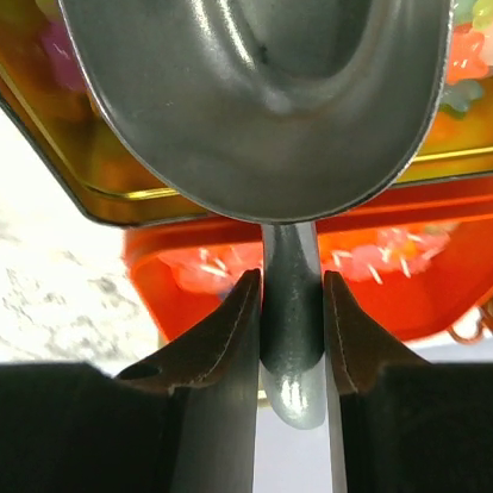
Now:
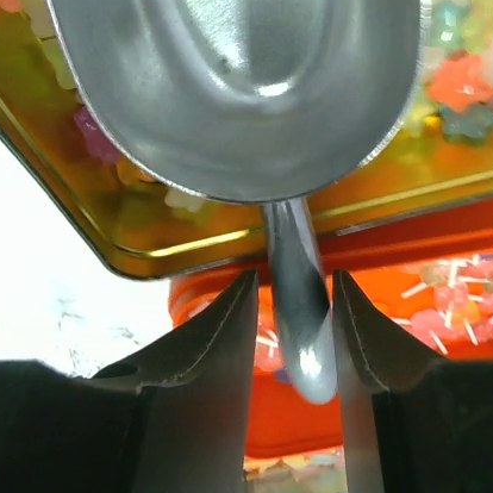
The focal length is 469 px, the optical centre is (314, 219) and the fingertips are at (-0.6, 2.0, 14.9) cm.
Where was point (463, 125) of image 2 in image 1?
[451, 96]
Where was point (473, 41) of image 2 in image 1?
[482, 19]
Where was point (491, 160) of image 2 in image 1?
[468, 135]
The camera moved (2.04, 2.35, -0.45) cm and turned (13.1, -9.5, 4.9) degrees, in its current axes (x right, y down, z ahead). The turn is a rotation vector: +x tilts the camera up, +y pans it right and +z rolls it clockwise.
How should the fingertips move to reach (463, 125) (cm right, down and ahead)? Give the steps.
Same point in image 1: (451, 96)
Lens distortion: small
With the camera's turn undone = (451, 96) rotated by (-13.1, 9.5, -4.9) degrees = (527, 187)
Shift in x = 527 − 463 = 64 px
Pixels from centre = 527 − 314 = 213 px
Depth = (focal length × move right − pixels from centre × move ahead) ÷ shift = (469 × 2.04 − 213 × (-0.45)) ÷ 64 = (956.76 − (-95.85)) ÷ 64 = 1052.61 ÷ 64 = 16.4 cm
Right of the camera = (x − centre x) × depth ÷ focal length = (463 − 314) × 16.4 ÷ 469 = 5.2 cm
Down from the camera = (y − centre y) × depth ÷ focal length = (125 − 219) × 16.4 ÷ 469 = -3.3 cm
From the fingertips = (right, down, depth) − fingertips = (5.2, -3.3, 16.4) − (-0.6, 2.0, 14.9) = (5.8, -5.3, 1.5) cm
Between the fingers? no
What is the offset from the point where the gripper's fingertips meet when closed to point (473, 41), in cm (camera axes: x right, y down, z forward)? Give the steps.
Same point in image 1: (482, 19)
Lens distortion: small
With the camera's turn undone = (482, 19) rotated by (-13.1, 9.5, -4.9) degrees = (546, 110)
Shift in x = 546 − 473 = 73 px
Pixels from centre = 546 − 314 = 232 px
Depth = (focal length × move right − pixels from centre × move ahead) ÷ shift = (469 × 2.04 − 232 × (-0.45)) ÷ 73 = (956.76 − (-104.4)) ÷ 73 = 1061.16 ÷ 73 = 14.5 cm
Right of the camera = (x − centre x) × depth ÷ focal length = (473 − 314) × 14.5 ÷ 469 = 4.9 cm
Down from the camera = (y − centre y) × depth ÷ focal length = (41 − 219) × 14.5 ÷ 469 = -5.5 cm
From the fingertips = (right, down, depth) − fingertips = (4.9, -5.5, 14.5) − (-0.6, 2.0, 14.9) = (5.5, -7.5, -0.4) cm
Between the fingers? no
